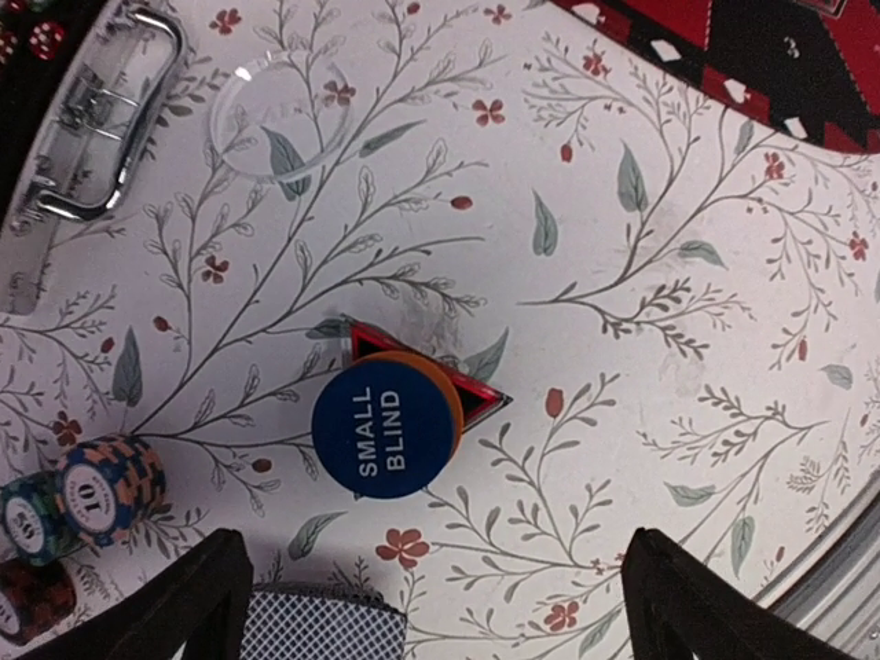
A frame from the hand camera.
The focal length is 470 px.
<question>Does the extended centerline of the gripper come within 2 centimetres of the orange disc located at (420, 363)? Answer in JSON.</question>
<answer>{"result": true}</answer>
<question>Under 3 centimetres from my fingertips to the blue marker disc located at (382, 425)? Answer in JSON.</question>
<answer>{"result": false}</answer>
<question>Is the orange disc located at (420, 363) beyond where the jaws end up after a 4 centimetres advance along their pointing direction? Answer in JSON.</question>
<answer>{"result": true}</answer>
